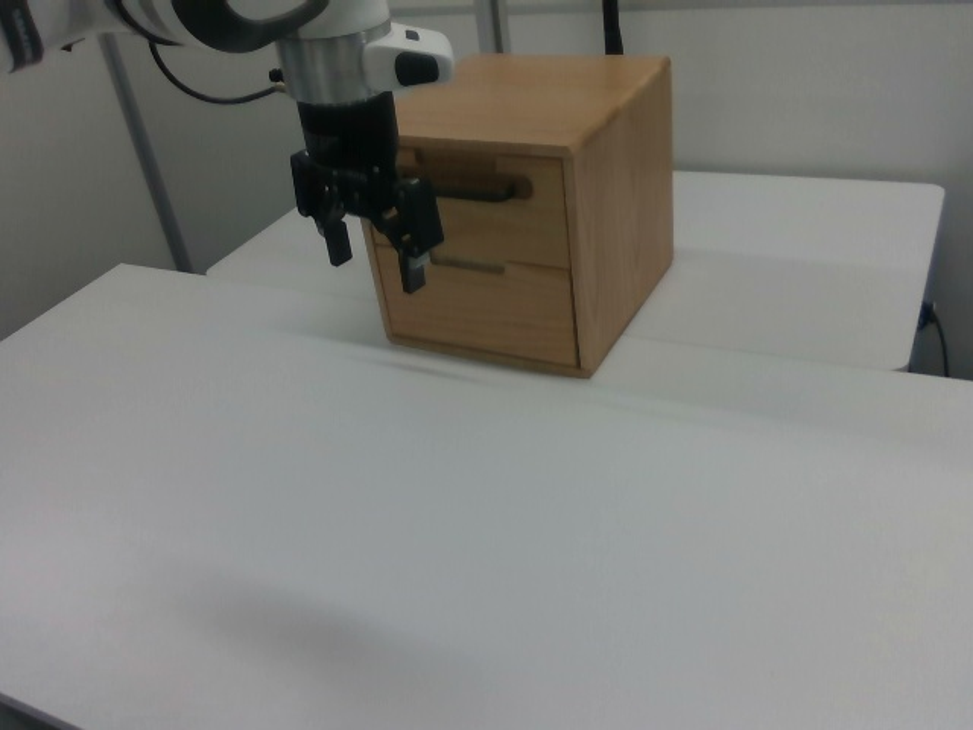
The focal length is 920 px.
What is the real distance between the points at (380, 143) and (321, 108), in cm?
5.4
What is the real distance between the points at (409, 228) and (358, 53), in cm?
13.8
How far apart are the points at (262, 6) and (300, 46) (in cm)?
7.3
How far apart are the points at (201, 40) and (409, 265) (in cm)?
24.7
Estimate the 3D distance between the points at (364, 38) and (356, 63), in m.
0.018
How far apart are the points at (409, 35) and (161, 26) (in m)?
0.181
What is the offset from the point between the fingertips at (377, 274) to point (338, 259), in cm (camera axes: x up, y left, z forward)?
1.5, 3.8, 1.7
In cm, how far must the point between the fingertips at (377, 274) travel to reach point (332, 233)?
5.5
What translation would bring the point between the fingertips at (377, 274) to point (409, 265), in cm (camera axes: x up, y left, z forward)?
0.3, -3.2, -4.8
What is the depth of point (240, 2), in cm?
57.8
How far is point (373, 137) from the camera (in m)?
0.710
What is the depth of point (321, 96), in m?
0.679
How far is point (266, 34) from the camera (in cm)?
60.4
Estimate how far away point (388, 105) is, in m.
0.713
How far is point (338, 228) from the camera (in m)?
0.820
